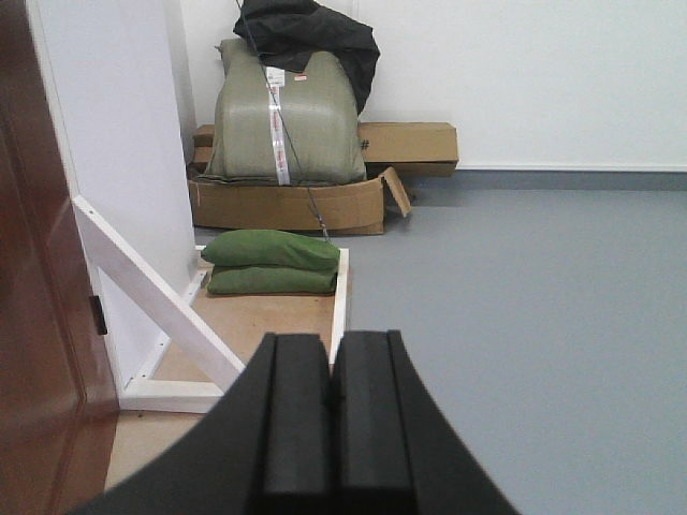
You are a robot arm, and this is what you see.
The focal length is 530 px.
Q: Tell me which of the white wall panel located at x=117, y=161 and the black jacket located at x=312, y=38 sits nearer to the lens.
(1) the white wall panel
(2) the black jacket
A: 1
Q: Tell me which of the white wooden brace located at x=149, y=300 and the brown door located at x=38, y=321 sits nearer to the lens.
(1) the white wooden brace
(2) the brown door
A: 2
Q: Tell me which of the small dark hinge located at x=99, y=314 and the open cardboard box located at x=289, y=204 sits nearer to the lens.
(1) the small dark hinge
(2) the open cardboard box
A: 1
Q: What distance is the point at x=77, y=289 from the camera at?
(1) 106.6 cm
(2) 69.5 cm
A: 1
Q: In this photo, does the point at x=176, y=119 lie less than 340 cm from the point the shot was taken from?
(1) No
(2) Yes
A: 2
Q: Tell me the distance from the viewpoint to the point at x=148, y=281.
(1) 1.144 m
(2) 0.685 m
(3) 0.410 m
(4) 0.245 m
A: 1
